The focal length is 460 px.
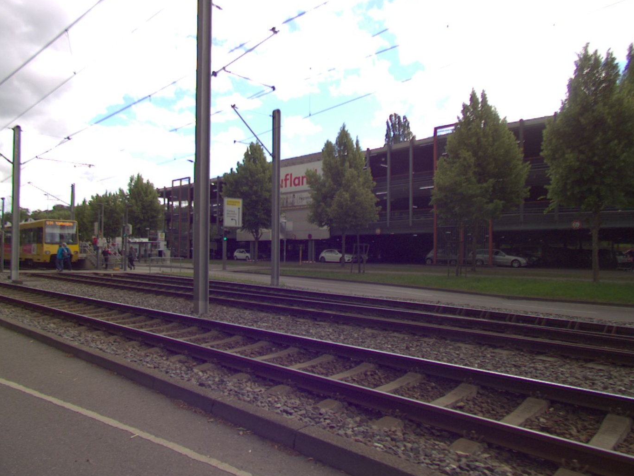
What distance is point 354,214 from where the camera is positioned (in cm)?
3120

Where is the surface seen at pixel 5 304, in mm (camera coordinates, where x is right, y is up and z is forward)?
(-7759, -1618, 11007)

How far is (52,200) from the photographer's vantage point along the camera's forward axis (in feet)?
131

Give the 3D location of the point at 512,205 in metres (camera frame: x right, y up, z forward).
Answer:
(12.32, 2.00, 30.40)

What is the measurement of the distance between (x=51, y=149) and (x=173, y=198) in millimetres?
44801

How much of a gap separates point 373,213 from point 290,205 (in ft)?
76.5

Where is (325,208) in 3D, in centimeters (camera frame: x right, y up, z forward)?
(59, 215, 3511)

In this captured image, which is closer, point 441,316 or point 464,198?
point 441,316

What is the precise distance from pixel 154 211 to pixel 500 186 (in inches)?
1733

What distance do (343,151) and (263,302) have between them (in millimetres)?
25935

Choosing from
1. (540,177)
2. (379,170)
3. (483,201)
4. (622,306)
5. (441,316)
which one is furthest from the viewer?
(379,170)

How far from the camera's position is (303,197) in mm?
51018

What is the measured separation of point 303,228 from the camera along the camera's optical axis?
167 feet

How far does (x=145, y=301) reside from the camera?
12.2 m

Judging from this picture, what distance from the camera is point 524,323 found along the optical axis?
8.57 metres

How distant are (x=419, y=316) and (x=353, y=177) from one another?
69.4ft

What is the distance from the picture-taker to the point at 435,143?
41.3 metres

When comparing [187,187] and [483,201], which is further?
[187,187]

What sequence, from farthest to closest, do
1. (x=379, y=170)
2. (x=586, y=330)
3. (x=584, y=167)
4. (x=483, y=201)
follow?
(x=379, y=170) > (x=483, y=201) > (x=584, y=167) > (x=586, y=330)

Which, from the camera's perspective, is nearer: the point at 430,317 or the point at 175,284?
the point at 430,317

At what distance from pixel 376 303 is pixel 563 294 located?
31.3ft

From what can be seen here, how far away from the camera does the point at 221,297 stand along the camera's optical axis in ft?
40.8

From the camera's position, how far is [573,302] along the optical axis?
1763 cm
